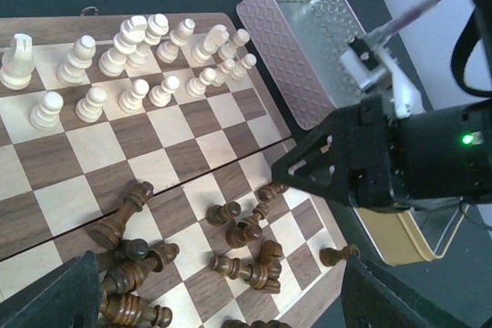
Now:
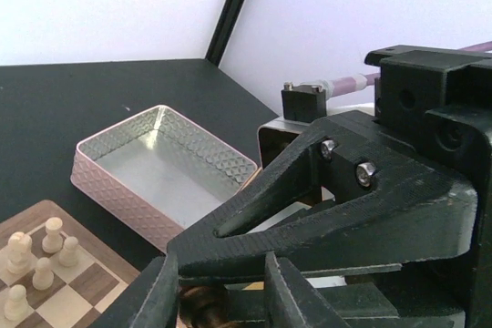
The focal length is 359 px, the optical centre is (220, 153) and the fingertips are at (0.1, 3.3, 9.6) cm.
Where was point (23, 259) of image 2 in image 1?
[213, 51]
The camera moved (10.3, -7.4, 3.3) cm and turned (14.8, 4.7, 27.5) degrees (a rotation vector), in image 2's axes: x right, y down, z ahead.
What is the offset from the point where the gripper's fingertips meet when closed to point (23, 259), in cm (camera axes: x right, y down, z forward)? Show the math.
In image 1: (213, 51)
Lens distortion: small
With the camera's turn undone = (213, 51) rotated by (-14.8, -4.7, -27.5) degrees = (161, 164)
Parallax in x = 161 − 23 = 138 px
Pixels from centre = 161 − 220 = -59 px
Depth = (focal length × move right − pixels from centre × move ahead) ÷ parallax = (359 × 10.3 − (-59) × 3.3) ÷ 138 = (3697.7 − (-194.7)) ÷ 138 = 3892.4 ÷ 138 = 28.2 cm
Right of the camera ≈ -15.6 cm
Down from the camera ≈ 8.4 cm
Offset = (right, down, depth) − fingertips = (-15.6, 8.4, 28.2) − (0.1, 3.3, 9.6) = (-15.7, 5.1, 18.6) cm
Between the fingers? no
